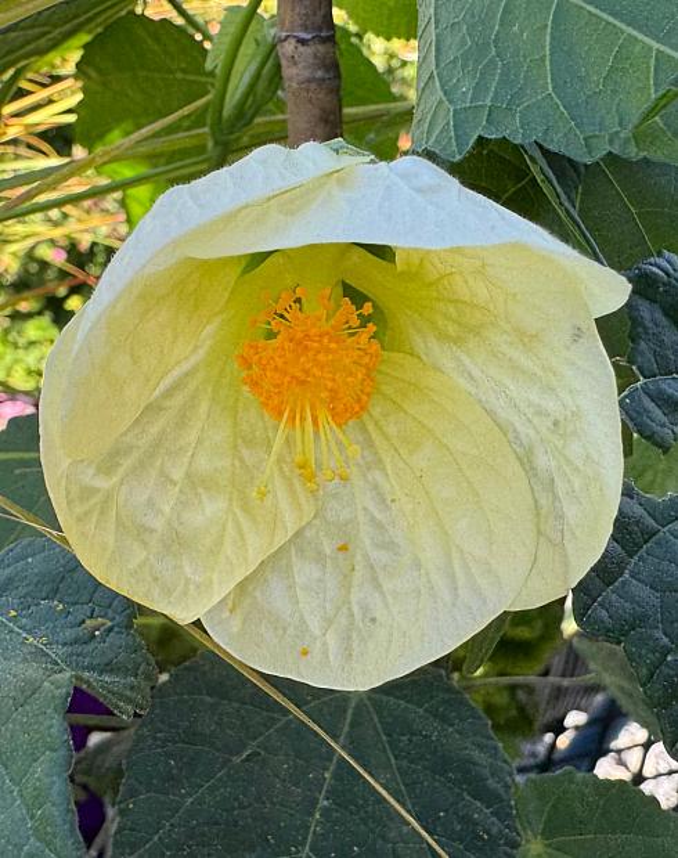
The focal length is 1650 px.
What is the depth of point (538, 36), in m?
0.18
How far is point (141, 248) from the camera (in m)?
0.16
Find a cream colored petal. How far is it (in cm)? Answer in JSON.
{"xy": [168, 451], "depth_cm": 19.1}
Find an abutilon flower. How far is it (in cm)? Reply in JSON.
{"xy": [335, 414], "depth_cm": 19.8}
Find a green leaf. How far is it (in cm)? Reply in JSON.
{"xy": [302, 779], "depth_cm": 21.2}
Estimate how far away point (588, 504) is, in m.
0.18
